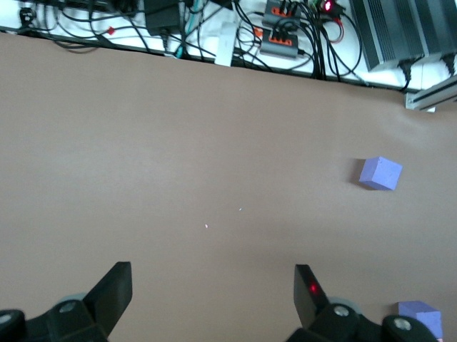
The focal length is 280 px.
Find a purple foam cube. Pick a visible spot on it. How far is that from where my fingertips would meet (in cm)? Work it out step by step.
Where the fingertips would meet: pixel (213, 278), depth ≈ 16.4 cm
Purple foam cube: pixel (381, 172), depth ≈ 64.0 cm
Forward = object depth - fingertip depth = 64.0 - 16.4 = 47.6 cm
Right of the fingertips ≈ 36.1 cm
Down from the fingertips ≈ -6.5 cm
Distance = √(forward² + right² + down²) = √(47.6² + 36.1² + (-6.5)²) = 60.1 cm
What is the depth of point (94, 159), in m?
0.65
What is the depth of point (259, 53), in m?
0.70
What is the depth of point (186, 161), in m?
0.67
